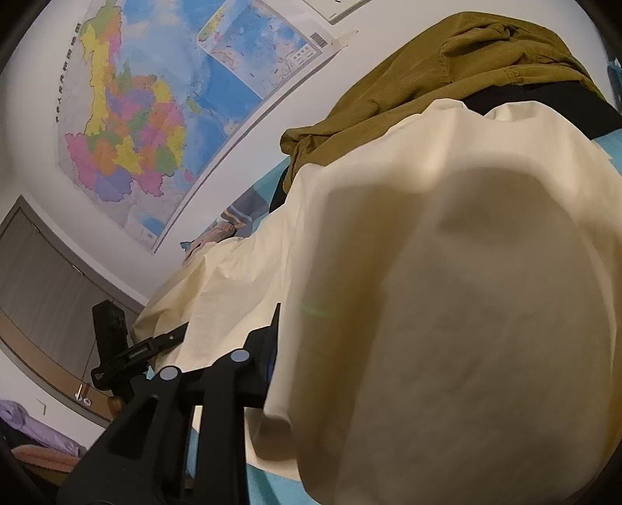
Along the camera's viewing axis, the spot at [105, 239] is 33.2 in out.
The spot at [381, 77] lies at roughly 10.1 in from the camera.
Seen from the camera, the spot at [435, 72] lies at a depth of 6.0 in.
The distance from the camera to the spot at [368, 89] is 10.4 in.
The spot at [244, 139] is at a depth of 17.3 in.
The spot at [140, 110] appears at a camera distance of 14.3 in.
